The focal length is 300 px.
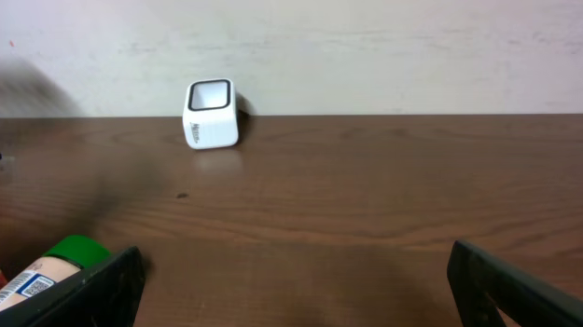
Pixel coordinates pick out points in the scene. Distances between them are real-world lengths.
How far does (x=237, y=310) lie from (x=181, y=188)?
0.217m

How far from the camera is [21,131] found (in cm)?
64.5

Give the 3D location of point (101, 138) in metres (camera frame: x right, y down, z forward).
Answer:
(-0.370, -0.049, 0.585)

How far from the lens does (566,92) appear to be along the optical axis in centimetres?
52.6

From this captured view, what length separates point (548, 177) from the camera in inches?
15.42

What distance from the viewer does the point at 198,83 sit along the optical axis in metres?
0.546

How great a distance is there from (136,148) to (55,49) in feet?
1.001

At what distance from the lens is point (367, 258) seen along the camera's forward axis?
30.1 cm

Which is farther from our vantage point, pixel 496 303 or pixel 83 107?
pixel 83 107

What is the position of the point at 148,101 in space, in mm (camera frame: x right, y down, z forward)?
(-307, -135, 648)

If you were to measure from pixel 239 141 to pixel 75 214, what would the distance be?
0.862 feet

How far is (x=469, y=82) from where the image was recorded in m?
0.537

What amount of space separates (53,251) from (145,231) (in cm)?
10.9

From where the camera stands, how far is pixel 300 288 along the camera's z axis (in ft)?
0.908

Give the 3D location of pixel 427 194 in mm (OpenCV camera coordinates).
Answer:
(171, 39, 380)

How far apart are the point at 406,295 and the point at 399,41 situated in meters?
0.423

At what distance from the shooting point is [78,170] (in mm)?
488

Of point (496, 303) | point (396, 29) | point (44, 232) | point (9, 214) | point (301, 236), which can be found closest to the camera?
point (496, 303)

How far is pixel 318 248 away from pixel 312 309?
7.0 centimetres

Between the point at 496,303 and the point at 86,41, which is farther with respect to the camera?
the point at 86,41

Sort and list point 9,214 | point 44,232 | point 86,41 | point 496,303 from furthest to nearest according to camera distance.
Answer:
point 86,41
point 9,214
point 44,232
point 496,303

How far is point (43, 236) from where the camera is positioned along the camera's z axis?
14.11 inches

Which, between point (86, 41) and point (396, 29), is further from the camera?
point (86, 41)
